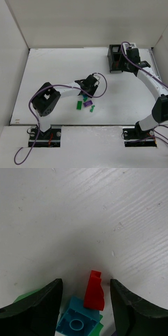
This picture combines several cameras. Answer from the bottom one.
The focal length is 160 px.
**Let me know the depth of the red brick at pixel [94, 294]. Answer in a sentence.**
From the lens, the red brick at pixel [94, 294] is about 13.8 centimeters away.

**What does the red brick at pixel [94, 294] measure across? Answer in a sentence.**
The red brick at pixel [94, 294] has a width of 1.6 centimeters.

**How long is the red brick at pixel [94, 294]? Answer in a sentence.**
In the real world, the longest dimension of the red brick at pixel [94, 294] is about 3.5 centimeters.

